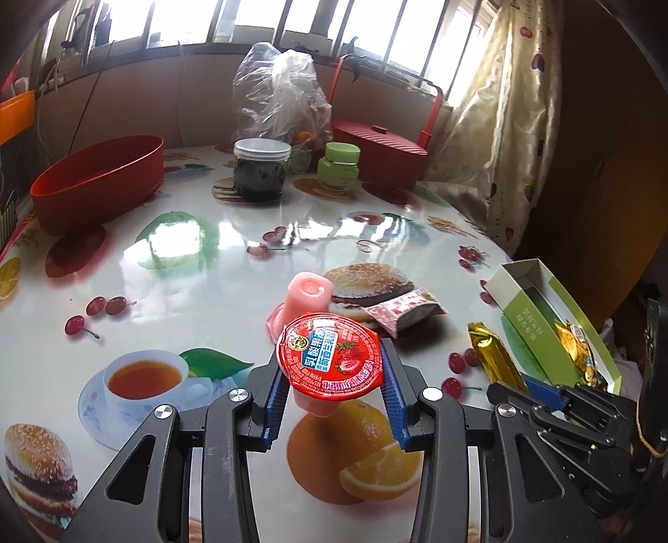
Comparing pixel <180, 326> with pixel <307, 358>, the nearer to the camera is pixel <307, 358>.
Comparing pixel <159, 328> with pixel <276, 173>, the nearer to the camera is pixel <159, 328>.
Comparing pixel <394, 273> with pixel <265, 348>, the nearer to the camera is pixel <265, 348>.
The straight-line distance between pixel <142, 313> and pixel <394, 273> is 0.22 m.
